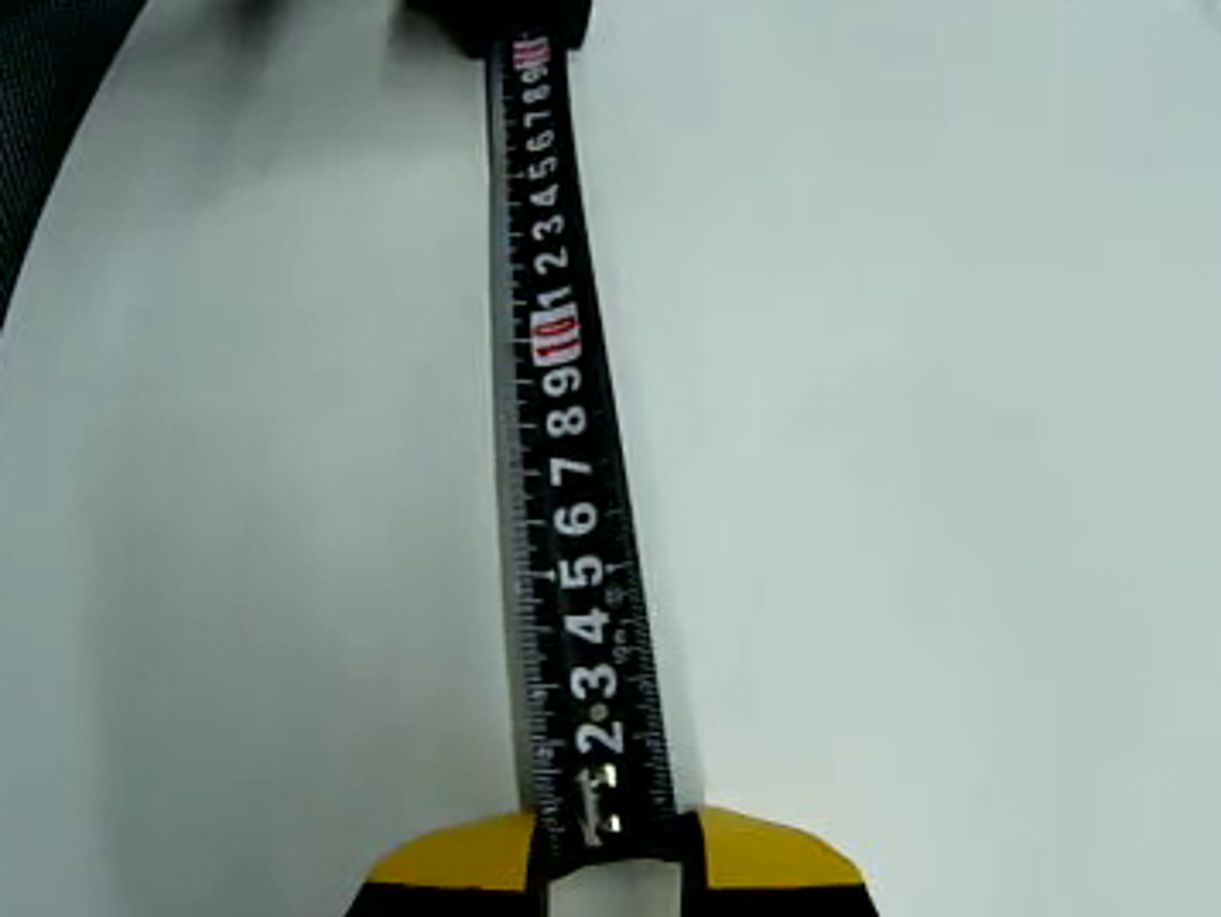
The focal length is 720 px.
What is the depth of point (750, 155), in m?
0.18
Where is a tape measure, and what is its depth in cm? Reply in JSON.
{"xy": [583, 644], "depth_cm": 11.7}
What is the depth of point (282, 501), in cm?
14.5
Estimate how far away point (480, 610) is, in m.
0.14
